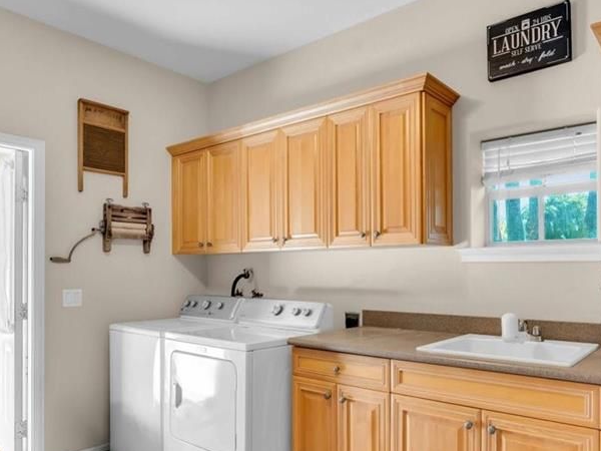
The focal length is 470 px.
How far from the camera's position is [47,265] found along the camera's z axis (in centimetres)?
330

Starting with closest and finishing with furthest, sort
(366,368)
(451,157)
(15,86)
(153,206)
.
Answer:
(366,368), (451,157), (15,86), (153,206)

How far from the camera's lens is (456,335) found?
2.46 m

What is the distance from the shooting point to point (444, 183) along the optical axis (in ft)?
8.33

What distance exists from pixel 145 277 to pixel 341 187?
1.85 meters

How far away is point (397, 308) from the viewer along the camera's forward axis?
110 inches

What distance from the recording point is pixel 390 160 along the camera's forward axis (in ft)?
8.26

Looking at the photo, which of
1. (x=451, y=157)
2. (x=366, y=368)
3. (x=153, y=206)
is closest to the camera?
(x=366, y=368)

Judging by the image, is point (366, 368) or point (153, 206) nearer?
point (366, 368)

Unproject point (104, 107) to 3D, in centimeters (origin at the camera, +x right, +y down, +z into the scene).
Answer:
(-135, -82, 365)

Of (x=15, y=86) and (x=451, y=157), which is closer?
(x=451, y=157)

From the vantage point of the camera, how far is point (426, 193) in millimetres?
2370

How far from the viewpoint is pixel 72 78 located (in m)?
3.52

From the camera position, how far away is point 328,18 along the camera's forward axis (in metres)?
3.13

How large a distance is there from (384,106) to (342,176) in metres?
0.46

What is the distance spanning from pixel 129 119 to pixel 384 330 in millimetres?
2469

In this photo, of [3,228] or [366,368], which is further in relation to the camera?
[3,228]

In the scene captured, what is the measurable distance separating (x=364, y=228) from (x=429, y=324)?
0.68 metres

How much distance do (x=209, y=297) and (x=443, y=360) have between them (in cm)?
226

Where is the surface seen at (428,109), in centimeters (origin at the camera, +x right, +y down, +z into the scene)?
(67, -60, 244)

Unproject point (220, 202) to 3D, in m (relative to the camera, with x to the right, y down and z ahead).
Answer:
(-0.56, -0.15, 3.58)

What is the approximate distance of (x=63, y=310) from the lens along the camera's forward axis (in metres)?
3.35

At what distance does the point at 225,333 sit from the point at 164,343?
355 mm
